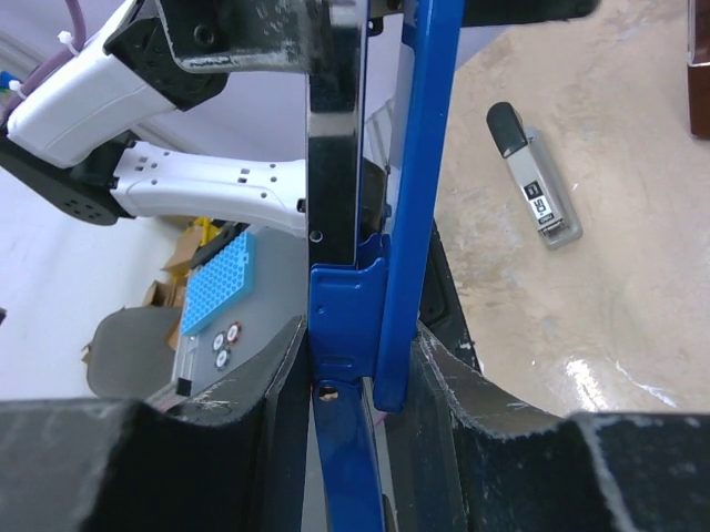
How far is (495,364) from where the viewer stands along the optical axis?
0.381 m

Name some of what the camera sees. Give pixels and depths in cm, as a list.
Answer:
- blue bar [427, 166]: 9.9 cm

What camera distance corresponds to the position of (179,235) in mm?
2796

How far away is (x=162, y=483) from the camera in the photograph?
1.83 inches

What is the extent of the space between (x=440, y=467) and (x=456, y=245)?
40.6cm

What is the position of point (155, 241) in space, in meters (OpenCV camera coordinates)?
(-1.269, -0.194, 2.651)

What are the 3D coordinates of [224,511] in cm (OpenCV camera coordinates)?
(-2.0, 3.5, 6.3)

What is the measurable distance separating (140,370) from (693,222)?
1.318 metres

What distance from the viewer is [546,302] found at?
1.218 feet

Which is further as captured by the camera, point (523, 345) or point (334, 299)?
point (523, 345)

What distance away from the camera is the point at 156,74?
268 millimetres

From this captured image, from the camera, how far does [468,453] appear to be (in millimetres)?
54

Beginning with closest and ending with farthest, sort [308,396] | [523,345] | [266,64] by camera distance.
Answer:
1. [266,64]
2. [308,396]
3. [523,345]

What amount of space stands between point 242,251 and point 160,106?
0.477m

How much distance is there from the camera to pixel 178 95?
0.283 metres

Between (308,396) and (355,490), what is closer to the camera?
(308,396)

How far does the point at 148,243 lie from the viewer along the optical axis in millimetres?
2599

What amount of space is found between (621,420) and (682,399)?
1.039 feet
